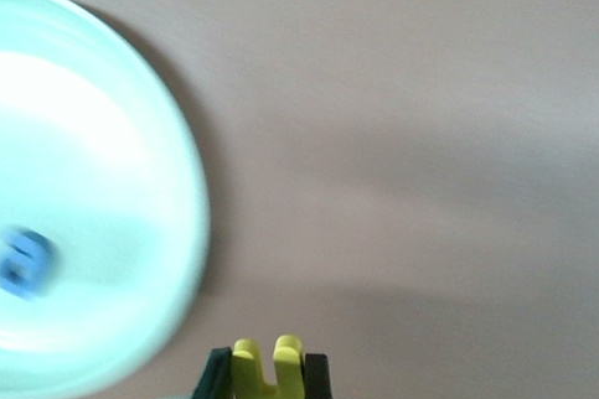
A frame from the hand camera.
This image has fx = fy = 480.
How wide should I open the fingers to get around the blue rounded letter near <22, 262>? Roughly is fine. about 3cm
Which one's further back, the yellow hooked lowercase letter near <257, 387> or the blue rounded letter near <22, 262>? the blue rounded letter
